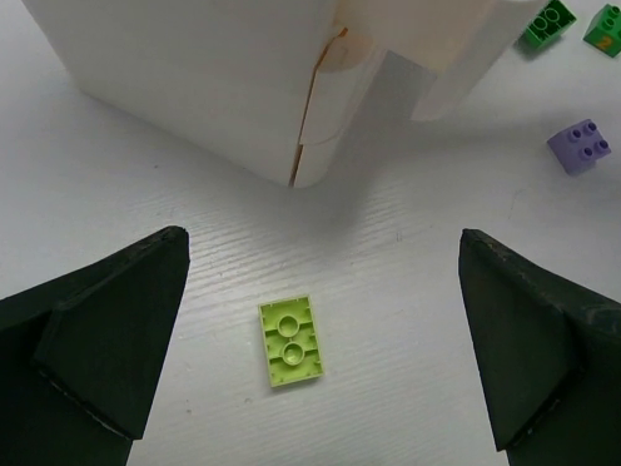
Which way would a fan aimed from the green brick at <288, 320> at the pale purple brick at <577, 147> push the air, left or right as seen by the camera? Right.
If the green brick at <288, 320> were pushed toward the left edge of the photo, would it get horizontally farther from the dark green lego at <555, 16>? Yes.
